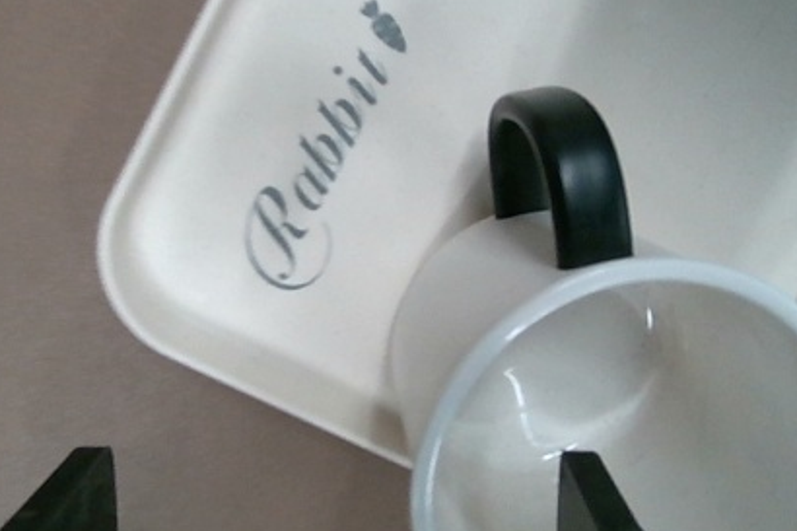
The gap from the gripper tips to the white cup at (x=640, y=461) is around 11 centimeters.
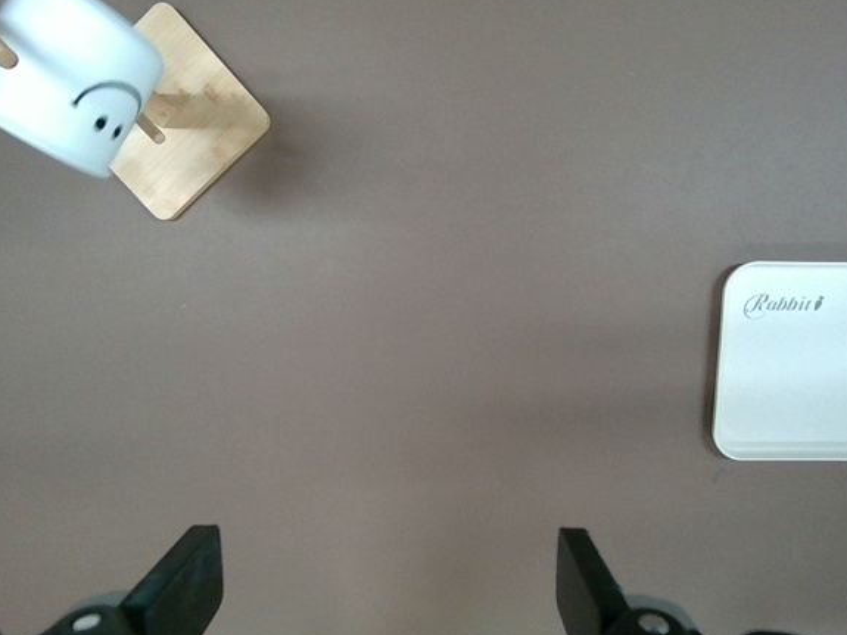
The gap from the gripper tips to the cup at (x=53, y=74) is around 33 centimeters.
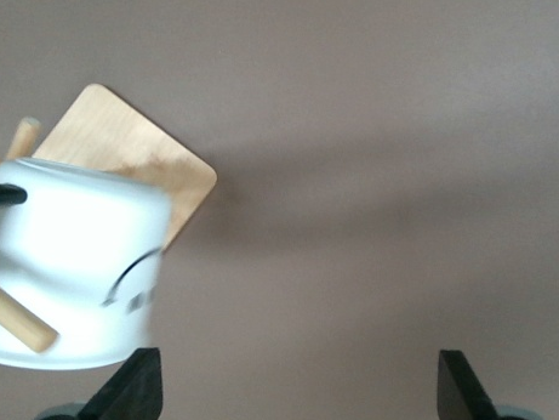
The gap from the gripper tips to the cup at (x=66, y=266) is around 13 centimeters.
